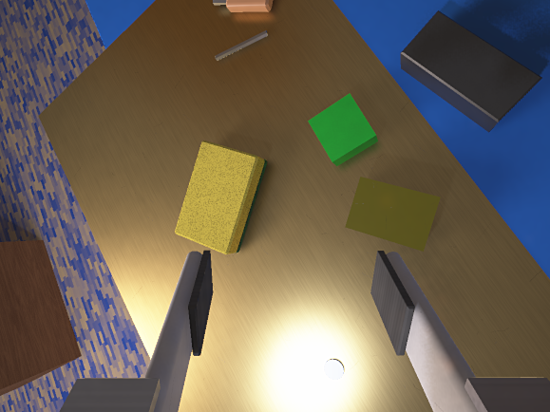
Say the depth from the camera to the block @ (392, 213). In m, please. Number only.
0.282
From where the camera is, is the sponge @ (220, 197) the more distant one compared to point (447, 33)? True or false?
true
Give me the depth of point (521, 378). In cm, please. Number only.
7.1
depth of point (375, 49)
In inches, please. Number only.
13.1
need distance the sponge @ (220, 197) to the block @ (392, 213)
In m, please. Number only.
0.157
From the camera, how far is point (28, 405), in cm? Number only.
148.1
